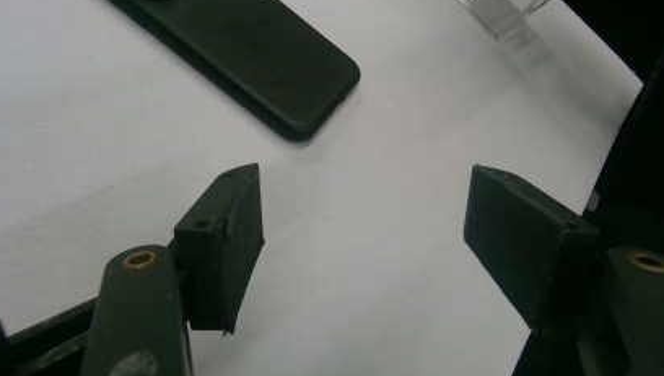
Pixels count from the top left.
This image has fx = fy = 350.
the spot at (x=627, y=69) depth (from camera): 46.5cm
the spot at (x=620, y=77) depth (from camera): 44.1cm
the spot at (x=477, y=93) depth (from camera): 28.6cm
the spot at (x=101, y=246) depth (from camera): 12.9cm
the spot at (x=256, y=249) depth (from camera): 9.9cm
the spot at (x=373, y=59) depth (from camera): 24.7cm
